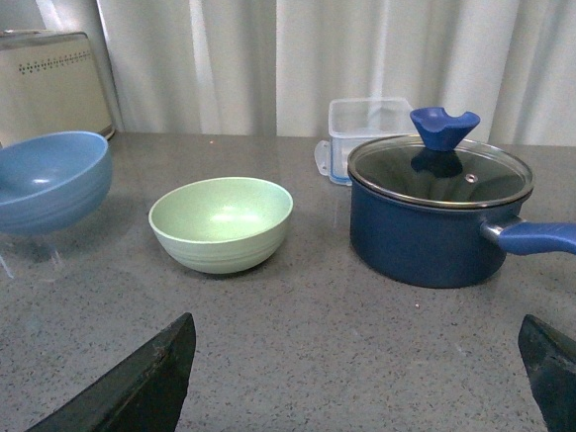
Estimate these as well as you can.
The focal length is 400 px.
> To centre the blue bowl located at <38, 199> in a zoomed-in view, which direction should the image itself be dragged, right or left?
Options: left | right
right
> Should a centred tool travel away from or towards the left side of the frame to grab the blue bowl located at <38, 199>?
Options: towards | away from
towards
